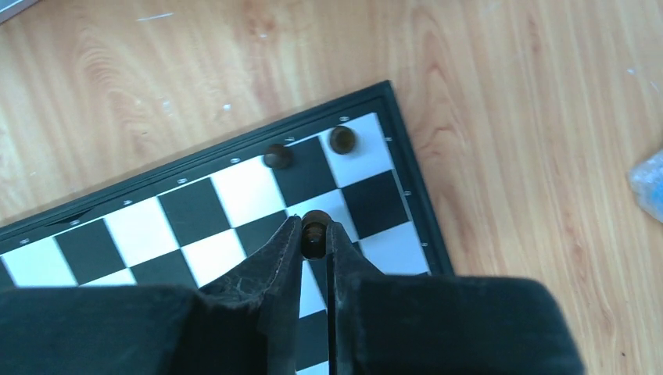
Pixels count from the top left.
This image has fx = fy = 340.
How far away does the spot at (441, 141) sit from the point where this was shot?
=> 22.6 cm
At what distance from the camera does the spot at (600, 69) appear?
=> 22.1 cm
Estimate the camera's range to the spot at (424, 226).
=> 21.3 cm
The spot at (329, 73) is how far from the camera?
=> 21.8 cm
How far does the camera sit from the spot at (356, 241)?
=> 21.3 cm
